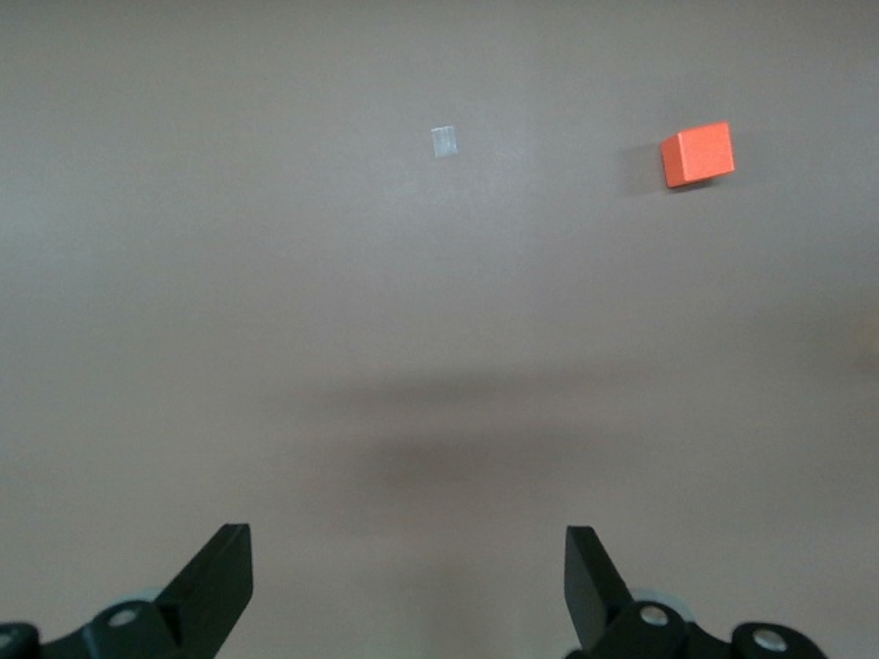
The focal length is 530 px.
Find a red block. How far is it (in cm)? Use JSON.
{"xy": [697, 154], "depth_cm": 51.4}
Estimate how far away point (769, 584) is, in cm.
63.4
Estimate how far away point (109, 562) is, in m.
0.66
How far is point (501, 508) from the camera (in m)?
0.63
